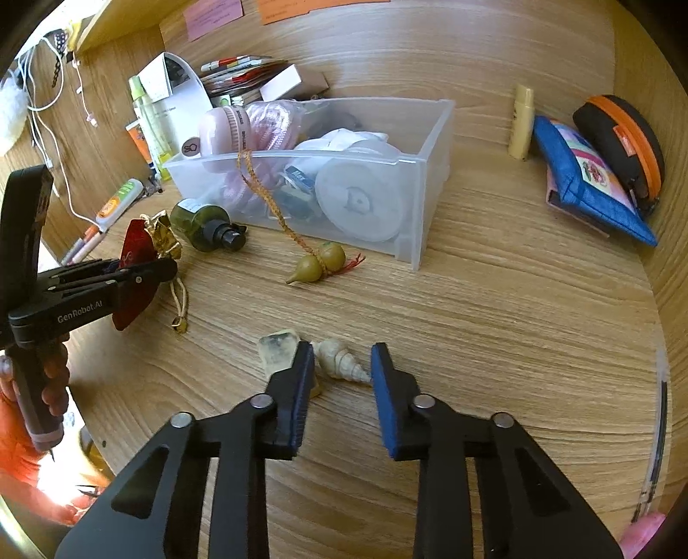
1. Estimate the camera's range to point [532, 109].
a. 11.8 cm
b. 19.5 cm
b.
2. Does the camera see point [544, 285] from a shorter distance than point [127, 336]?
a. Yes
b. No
a.
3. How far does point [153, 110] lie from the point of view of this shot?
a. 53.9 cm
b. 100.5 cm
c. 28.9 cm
c.
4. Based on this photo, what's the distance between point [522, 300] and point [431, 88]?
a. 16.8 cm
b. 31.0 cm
b.
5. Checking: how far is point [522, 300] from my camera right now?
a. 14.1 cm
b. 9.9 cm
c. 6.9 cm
a.
